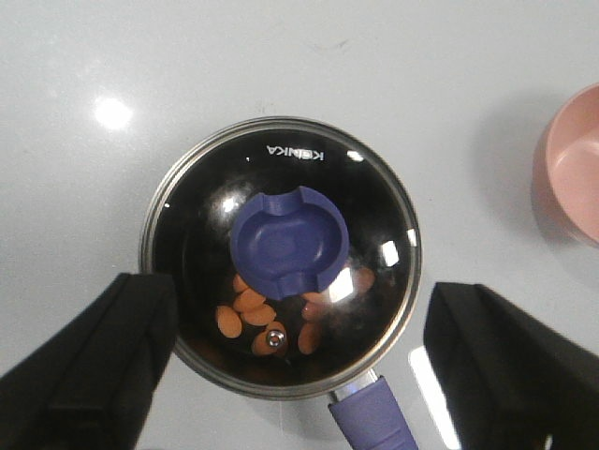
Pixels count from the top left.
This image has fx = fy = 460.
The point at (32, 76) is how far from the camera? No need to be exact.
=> About 38 centimeters.
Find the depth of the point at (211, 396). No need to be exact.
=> About 35 centimeters.
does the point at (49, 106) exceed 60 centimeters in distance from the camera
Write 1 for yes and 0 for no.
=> 0
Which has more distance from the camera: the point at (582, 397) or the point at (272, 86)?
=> The point at (272, 86).
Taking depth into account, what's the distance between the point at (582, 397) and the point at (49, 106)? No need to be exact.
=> About 41 centimeters.
